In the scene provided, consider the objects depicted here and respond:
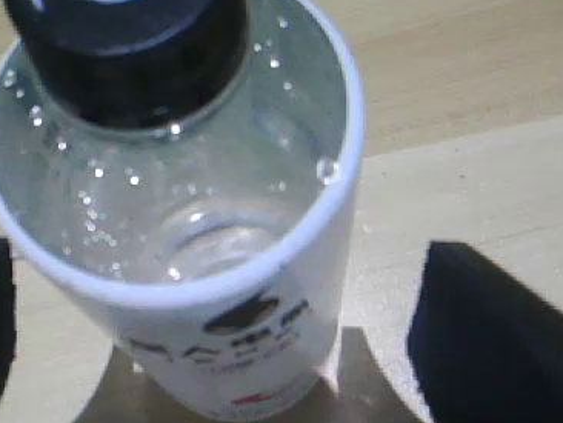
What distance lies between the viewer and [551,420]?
87mm

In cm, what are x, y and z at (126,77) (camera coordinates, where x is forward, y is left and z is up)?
(8.8, 1.8, 1.6)

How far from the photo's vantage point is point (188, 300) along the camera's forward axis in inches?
4.44

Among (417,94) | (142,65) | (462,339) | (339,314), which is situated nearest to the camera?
(142,65)

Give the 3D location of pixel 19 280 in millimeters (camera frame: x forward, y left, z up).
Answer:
(272, 95, -25)

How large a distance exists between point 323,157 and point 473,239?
0.543ft

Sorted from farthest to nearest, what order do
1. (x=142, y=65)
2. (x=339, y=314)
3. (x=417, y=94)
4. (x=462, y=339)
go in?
(x=417, y=94) > (x=339, y=314) > (x=462, y=339) > (x=142, y=65)

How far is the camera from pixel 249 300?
0.395 ft

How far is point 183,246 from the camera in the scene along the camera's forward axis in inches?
4.52

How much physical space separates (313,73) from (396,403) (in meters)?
0.16

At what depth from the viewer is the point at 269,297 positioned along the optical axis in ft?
0.41

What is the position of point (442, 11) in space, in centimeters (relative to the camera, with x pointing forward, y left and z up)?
(30.4, -6.4, 8.0)

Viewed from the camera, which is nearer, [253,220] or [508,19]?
[253,220]

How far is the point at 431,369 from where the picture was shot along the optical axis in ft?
0.40

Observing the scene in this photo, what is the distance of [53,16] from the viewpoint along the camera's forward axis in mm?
86

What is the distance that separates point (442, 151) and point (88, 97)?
20.8 centimetres

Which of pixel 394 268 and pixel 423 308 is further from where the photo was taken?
pixel 394 268

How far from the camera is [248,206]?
11.5 centimetres

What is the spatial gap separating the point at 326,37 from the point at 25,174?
54mm

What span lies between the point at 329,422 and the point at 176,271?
15.1 centimetres

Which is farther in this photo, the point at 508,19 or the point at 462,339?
the point at 508,19

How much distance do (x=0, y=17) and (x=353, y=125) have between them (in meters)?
0.24

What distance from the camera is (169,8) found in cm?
8.5
